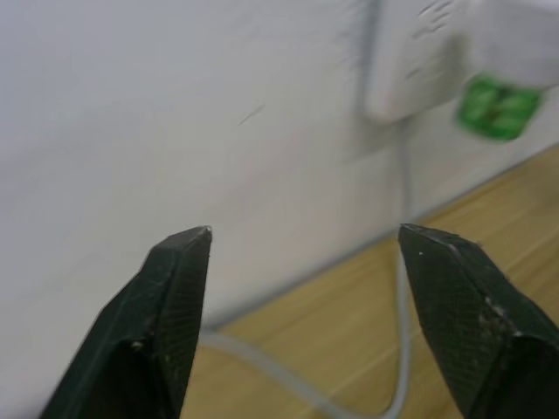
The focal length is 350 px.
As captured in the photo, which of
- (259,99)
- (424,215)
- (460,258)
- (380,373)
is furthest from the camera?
(424,215)

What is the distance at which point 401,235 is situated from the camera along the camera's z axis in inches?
3.95

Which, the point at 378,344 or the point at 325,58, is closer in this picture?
the point at 325,58

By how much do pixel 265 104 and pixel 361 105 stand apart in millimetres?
82

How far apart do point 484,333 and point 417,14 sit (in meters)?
0.205

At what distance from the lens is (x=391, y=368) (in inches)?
11.56

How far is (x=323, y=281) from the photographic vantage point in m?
0.368

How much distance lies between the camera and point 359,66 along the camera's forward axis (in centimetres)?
24.0

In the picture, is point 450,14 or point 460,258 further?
point 450,14

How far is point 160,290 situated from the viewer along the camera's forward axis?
2.60 inches

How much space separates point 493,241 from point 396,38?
0.947 ft

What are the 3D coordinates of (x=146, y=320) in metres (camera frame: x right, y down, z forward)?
(-0.023, 0.020, 0.060)

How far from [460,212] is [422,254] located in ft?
1.264

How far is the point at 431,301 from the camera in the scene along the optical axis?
0.266ft

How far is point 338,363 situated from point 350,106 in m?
0.217

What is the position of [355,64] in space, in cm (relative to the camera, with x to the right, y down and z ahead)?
(5.4, -9.8, 23.7)

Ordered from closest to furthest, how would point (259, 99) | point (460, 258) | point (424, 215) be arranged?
point (460, 258) → point (259, 99) → point (424, 215)

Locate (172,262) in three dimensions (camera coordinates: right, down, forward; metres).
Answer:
(-0.022, 0.012, 0.073)

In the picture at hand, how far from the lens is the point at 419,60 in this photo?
22.8 centimetres

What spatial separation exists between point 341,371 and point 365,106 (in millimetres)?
221

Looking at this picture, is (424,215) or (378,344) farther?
(424,215)

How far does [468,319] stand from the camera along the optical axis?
2.63 inches

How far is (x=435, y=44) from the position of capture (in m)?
0.229
